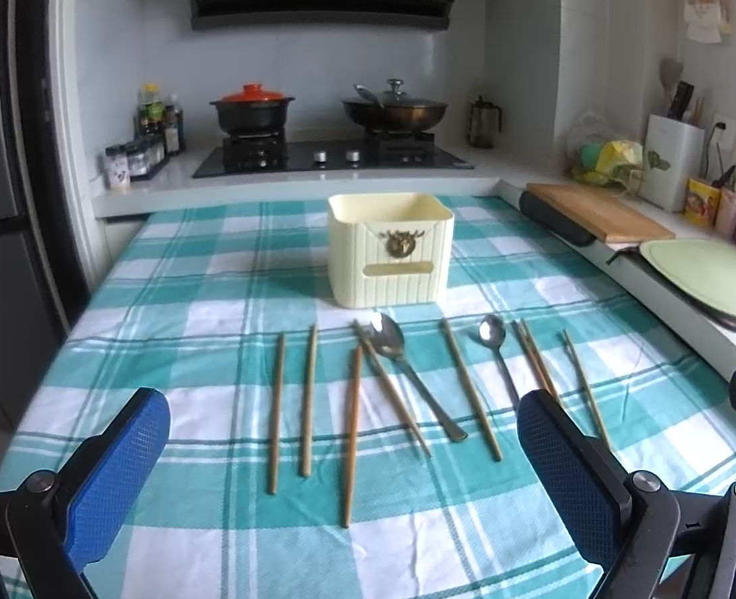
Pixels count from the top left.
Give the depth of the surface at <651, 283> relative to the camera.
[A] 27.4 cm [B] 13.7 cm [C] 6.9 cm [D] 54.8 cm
[D] 54.8 cm
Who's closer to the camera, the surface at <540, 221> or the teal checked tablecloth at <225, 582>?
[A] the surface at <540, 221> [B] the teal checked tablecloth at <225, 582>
[B] the teal checked tablecloth at <225, 582>
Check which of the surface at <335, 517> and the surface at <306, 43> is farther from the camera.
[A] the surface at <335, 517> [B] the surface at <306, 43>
[B] the surface at <306, 43>
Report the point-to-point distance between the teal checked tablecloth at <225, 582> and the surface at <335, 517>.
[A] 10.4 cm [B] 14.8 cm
[A] 10.4 cm
